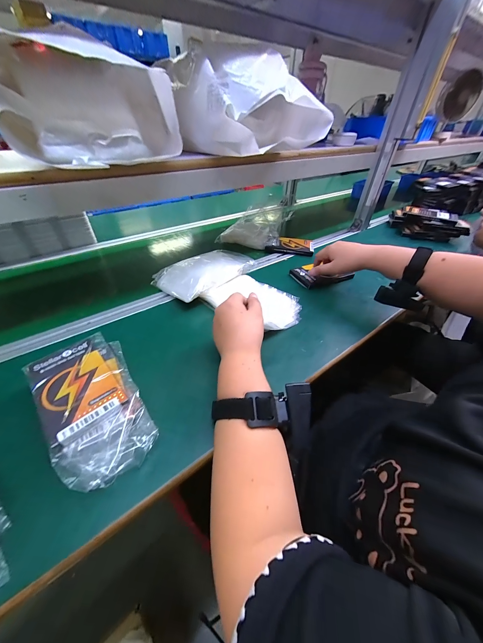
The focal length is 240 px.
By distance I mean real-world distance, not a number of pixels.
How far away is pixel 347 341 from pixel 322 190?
97.0 cm

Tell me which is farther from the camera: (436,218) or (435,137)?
(435,137)

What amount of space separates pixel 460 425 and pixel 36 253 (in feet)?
2.881

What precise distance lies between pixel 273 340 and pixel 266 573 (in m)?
0.273

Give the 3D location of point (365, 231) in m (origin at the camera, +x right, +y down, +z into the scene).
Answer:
(0.416, -0.304, 0.796)

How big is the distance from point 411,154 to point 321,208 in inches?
13.49

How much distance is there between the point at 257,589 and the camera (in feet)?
0.481

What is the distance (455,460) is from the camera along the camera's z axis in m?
0.156

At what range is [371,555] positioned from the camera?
0.524 feet

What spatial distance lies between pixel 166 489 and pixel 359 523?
0.180 meters

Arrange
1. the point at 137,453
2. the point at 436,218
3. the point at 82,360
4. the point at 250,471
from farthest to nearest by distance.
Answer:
the point at 436,218 → the point at 82,360 → the point at 137,453 → the point at 250,471

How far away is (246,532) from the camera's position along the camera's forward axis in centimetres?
18.5

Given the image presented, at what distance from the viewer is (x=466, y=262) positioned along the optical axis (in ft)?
1.180

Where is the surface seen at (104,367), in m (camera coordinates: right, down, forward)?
(-0.174, 0.059, 0.301)

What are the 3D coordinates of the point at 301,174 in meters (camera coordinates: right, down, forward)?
(0.145, -0.354, 0.567)

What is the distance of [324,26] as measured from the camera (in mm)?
589

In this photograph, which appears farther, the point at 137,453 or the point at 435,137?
the point at 435,137

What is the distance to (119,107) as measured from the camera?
1.104 feet

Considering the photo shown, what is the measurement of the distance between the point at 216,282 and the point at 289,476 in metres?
0.353

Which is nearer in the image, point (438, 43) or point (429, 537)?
point (429, 537)

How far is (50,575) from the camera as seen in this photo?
7.64 inches

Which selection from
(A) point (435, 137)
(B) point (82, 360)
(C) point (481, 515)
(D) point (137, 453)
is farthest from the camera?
(A) point (435, 137)

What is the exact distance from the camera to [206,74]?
33.6 centimetres
